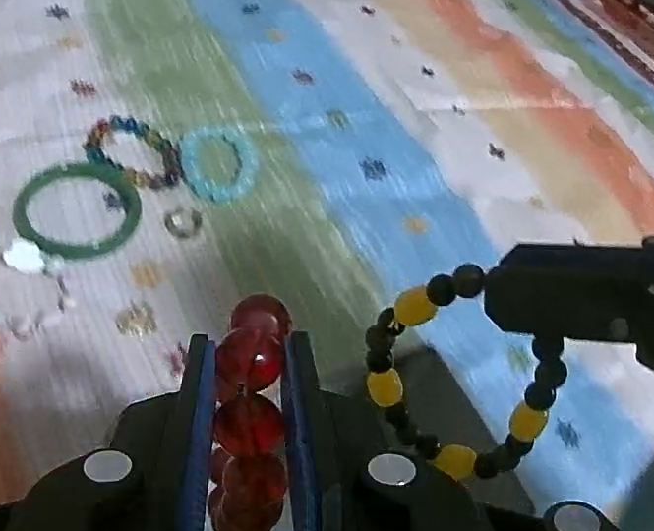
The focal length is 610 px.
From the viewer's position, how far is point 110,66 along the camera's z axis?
0.430 m

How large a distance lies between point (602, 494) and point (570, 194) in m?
0.295

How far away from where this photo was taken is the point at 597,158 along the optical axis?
59.2cm

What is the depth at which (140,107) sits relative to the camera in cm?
40.7

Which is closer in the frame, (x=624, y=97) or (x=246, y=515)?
(x=246, y=515)

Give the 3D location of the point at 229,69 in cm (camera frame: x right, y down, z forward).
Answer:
(-7.9, -16.2, 47.5)

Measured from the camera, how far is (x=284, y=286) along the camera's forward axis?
0.348m

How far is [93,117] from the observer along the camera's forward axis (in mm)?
386

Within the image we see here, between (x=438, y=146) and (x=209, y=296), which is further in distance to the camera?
(x=438, y=146)

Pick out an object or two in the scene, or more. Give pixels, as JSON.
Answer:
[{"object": "red bead bracelet", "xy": [250, 426]}]

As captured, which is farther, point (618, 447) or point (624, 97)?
point (624, 97)

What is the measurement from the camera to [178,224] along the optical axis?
0.349m

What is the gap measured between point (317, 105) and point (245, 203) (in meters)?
0.141

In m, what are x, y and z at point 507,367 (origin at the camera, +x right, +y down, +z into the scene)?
(0.112, 0.063, 0.357)

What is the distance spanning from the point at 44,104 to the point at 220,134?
12.8cm

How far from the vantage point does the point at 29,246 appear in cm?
30.1

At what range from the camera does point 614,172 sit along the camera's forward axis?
58.5cm

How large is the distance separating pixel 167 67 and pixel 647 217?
476 mm
